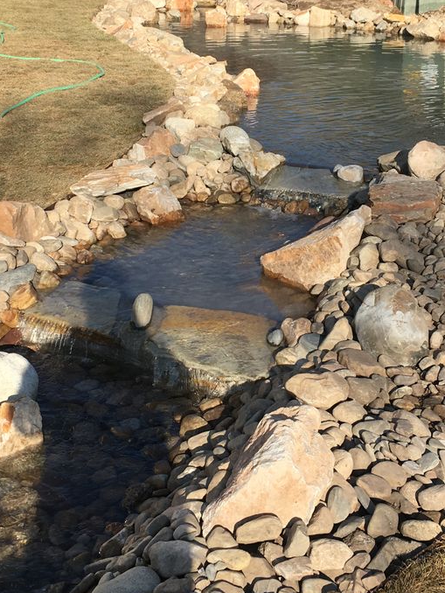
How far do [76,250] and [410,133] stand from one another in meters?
3.85

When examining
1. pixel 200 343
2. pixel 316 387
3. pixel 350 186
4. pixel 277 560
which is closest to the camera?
pixel 277 560

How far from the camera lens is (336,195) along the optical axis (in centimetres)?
719

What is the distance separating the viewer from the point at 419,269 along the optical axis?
18.0 ft

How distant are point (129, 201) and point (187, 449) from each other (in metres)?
3.08

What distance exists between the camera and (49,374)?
209 inches

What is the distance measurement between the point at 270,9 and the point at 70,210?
33.5ft

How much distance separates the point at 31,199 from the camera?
6.73m

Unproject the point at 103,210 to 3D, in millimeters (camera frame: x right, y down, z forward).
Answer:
(-916, -670, 6878)

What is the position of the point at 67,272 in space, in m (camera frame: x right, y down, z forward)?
(-1.09, -0.18, 6.37)

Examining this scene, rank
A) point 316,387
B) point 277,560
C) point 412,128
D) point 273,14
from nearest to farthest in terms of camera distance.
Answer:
point 277,560, point 316,387, point 412,128, point 273,14

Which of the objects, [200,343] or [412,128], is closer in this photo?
[200,343]

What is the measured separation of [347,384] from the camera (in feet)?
14.0

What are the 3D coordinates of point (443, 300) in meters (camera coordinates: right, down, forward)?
(1.27, 0.02, 5.07)

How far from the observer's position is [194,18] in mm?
16009

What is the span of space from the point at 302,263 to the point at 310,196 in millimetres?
1603

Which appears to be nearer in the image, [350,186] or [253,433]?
[253,433]

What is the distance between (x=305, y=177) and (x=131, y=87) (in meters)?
2.82

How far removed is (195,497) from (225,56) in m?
9.87

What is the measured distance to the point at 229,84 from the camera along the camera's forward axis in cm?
1032

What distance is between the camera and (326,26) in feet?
48.7

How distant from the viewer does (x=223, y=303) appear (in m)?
5.81

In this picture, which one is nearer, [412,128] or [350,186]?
[350,186]
